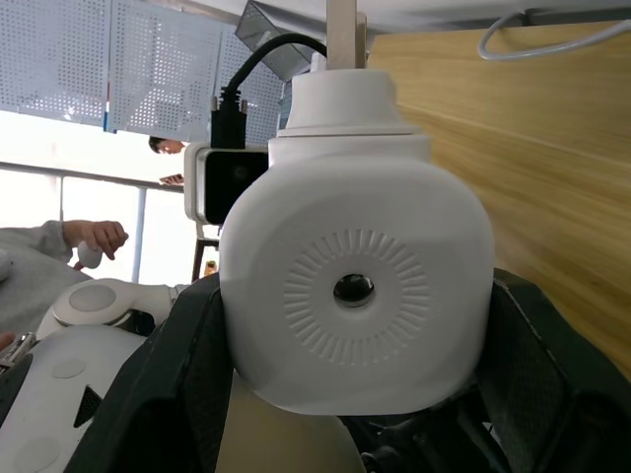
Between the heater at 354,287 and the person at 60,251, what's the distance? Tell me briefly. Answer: Best guess: 108.6 cm.
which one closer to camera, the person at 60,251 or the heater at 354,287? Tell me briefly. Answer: It looks like the heater is nearer.
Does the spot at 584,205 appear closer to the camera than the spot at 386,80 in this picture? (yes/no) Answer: No.
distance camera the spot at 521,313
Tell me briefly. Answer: Roughly 6.9 cm from the viewpoint.
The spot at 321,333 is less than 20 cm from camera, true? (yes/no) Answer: Yes.
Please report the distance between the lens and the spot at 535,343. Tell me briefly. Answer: The spot at 535,343 sits about 6.3 cm away.
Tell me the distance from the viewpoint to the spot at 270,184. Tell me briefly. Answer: It's 7.4 cm away.
